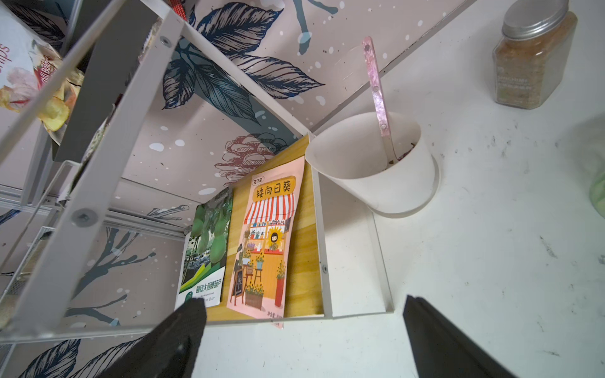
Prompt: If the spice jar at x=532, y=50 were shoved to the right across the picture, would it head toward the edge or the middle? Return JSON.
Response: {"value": "the edge"}

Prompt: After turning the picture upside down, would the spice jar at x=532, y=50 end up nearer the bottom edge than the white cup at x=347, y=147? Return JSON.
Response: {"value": "yes"}

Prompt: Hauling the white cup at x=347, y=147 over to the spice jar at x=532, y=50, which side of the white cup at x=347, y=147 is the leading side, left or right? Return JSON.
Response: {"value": "right"}

